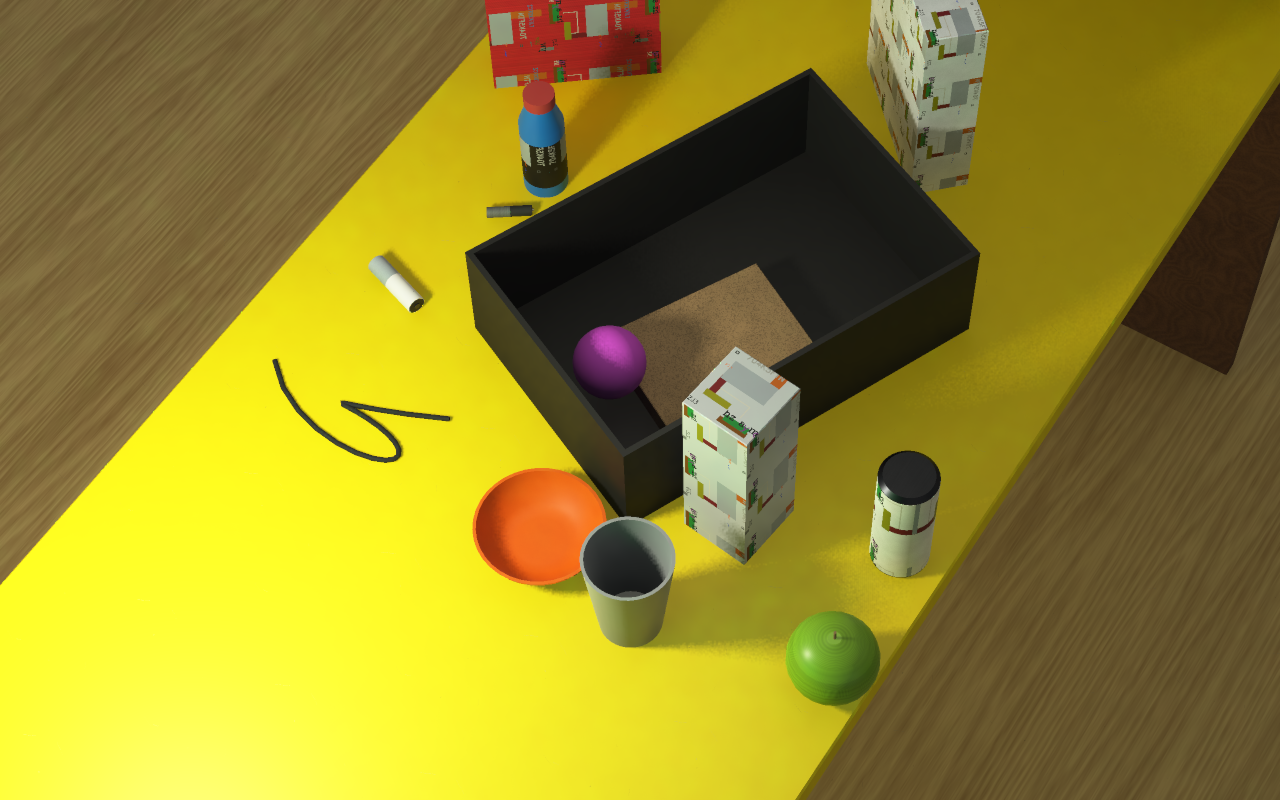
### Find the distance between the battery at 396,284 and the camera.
The battery at 396,284 has a depth from the camera of 7.8 feet.

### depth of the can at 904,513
In camera coordinates, the can at 904,513 has a depth of 7.0 feet.

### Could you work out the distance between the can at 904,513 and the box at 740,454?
A string stretched from the can at 904,513 to the box at 740,454 would measure 0.5 feet.

